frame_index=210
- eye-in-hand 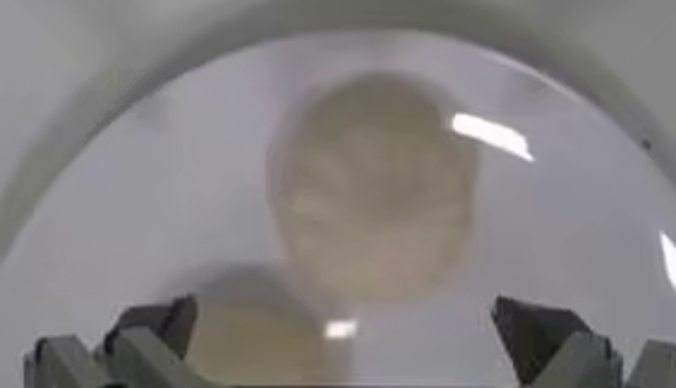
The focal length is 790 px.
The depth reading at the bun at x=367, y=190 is 307 mm.
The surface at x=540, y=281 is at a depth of 320 mm.
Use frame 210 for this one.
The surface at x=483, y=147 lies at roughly 311 mm from the camera.
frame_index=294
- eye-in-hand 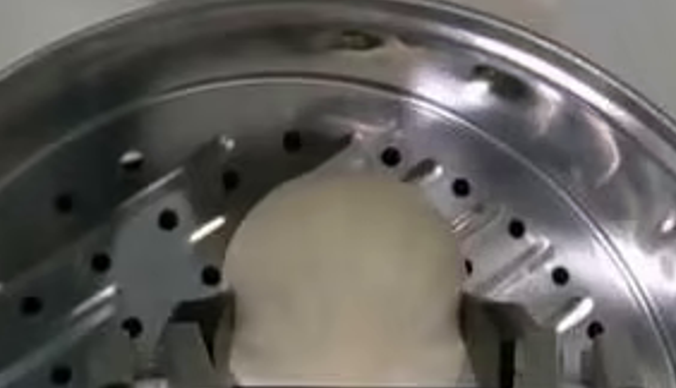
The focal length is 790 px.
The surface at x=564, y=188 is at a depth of 269 mm.
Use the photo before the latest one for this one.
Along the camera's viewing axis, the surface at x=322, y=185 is 304 mm out.
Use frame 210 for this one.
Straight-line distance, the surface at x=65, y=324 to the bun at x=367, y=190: 124 mm.
